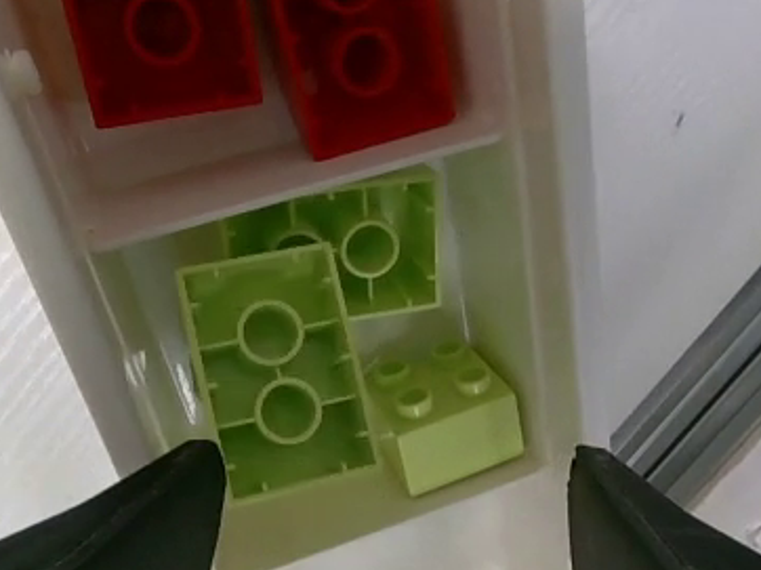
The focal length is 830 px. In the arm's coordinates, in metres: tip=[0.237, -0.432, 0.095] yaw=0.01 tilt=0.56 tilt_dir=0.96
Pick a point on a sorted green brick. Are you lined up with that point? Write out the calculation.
Sorted green brick: at (276, 369)
Where the gripper would land: (334, 387)
Error right in the image ~ -0.012 m
Error up in the image ~ 0.006 m
Image right, in the arm's axes = (cos(yaw), sin(yaw)) = (cos(0.01), sin(0.01)) = (1.000, 0.010)
Image up, in the arm's axes = (-sin(yaw), cos(yaw)) = (-0.010, 1.000)
Move = error right * image right + error up * image up = -0.012 * (1.000, 0.010) + 0.006 * (-0.010, 1.000) = (-0.012, 0.006) m
Goal = tip + move = (0.237, -0.432) + (-0.012, 0.006) = (0.225, -0.426) m
Distance to move = sqrt((-0.012)**2 + 0.006**2) = 0.013 m
Lined up (within 0.02 m)? 0.013 < 0.02, so yes
